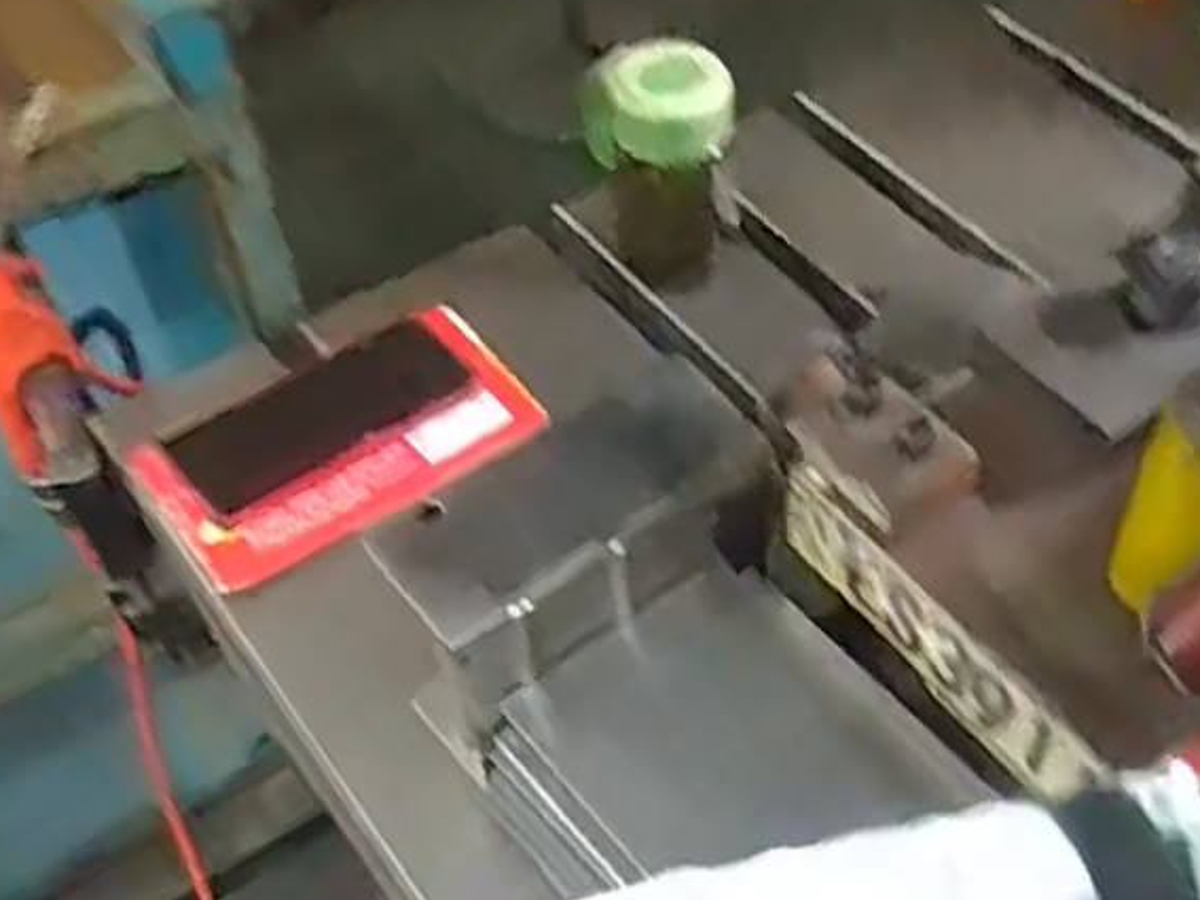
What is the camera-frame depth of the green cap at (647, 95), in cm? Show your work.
Edge pixels: (578, 103), (735, 103)
Real span across the line of sight ≈ 8.6 cm
Span in pixels = 735 - 578 = 157 px
Focal length ≈ 1380 px
Distance from the camera = focal length * real span / span in pixels = 1380 * 8.6 / 157 = 75.6 cm
